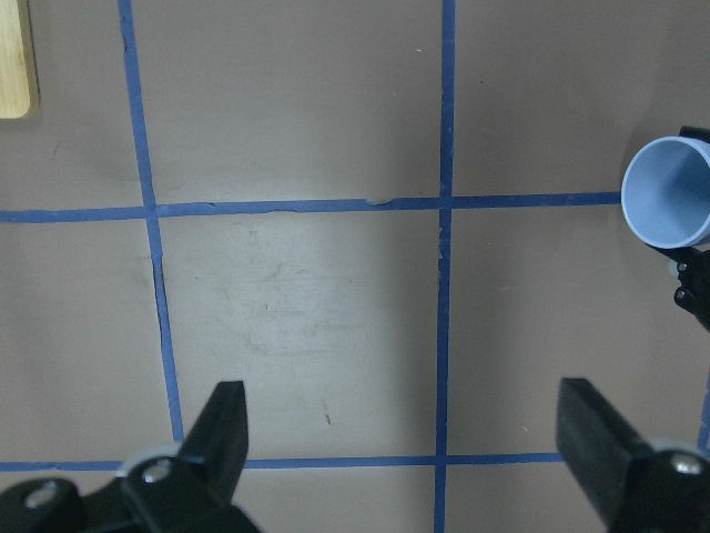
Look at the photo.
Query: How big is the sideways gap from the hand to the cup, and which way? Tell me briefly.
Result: Taken left-right from the claw, the cup is located 21.0cm to the right.
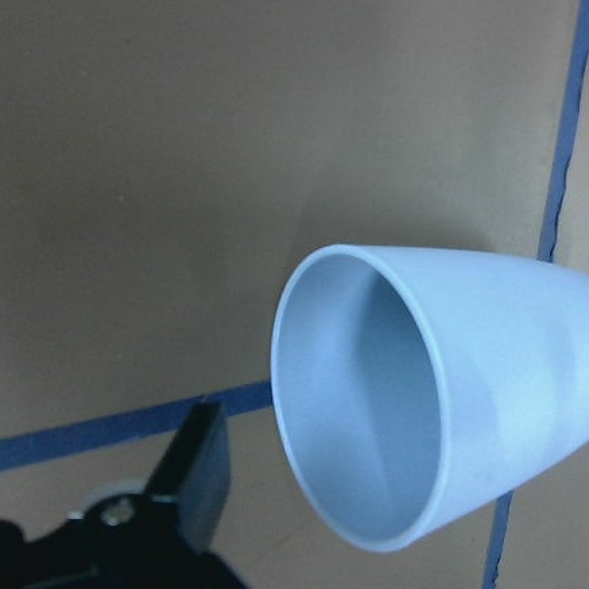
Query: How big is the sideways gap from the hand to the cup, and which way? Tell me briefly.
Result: Taken left-right from the claw, the cup is located 0.5cm to the right.
